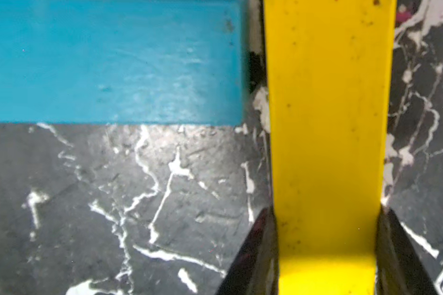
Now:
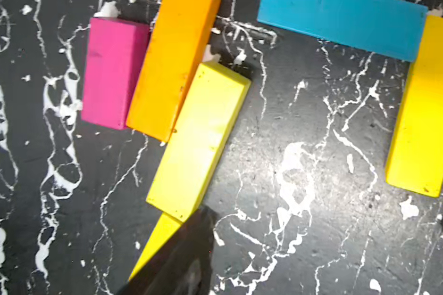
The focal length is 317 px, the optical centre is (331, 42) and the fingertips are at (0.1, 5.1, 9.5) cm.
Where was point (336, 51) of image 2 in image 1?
[67, 126]
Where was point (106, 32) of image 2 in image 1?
out of view
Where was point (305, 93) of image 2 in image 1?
[51, 209]
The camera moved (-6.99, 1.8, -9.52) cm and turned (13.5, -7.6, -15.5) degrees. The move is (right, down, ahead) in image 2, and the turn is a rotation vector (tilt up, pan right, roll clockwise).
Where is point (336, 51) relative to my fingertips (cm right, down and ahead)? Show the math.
In image 1: (67, 126)
Lens distortion: small
Without the rotation = (67, 126) rotated by (-13.5, 7.6, 15.5) degrees = (96, 130)
Shift in x = 96 − 336 = -240 px
Pixels from centre = 96 − 331 = -235 px
Depth = (focal length × move right − pixels from centre × move ahead) / shift = (317 × (-6.99) − (-235) × (-9.52)) / (-240) = (-2215.83 − 2237.2) / (-240) = -4453.03 / (-240) = 18.6 cm
Right of the camera = (x − centre x) × depth / focal length = (336 − 331) × 18.6 / 317 = 0.3 cm
Down from the camera = (y − centre y) × depth / focal length = (51 − 42) × 18.6 / 317 = 0.5 cm
From the fingertips = (right, down, depth) − fingertips = (0.3, 0.5, 18.6) − (0.1, 5.1, 9.5) = (0.2, -4.6, 9.1) cm
Would the fingertips close on that exact spot? no
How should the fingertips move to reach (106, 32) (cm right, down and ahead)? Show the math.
In image 1: out of view, so can't triangulate
Depth by eye ≈ 18.7 cm
Right of the camera = (x − centre x) × depth / focal length = (106 − 331) × 18.7 / 317 = -13.3 cm
Down from the camera = (y − centre y) × depth / focal length = (32 − 42) × 18.7 / 317 = -0.6 cm
From the fingertips = (right, down, depth) − fingertips = (-13.3, -0.6, 18.7) − (0.1, 5.1, 9.5) = (-13.4, -5.7, 9.2) cm
Would the fingertips close on that exact spot? no
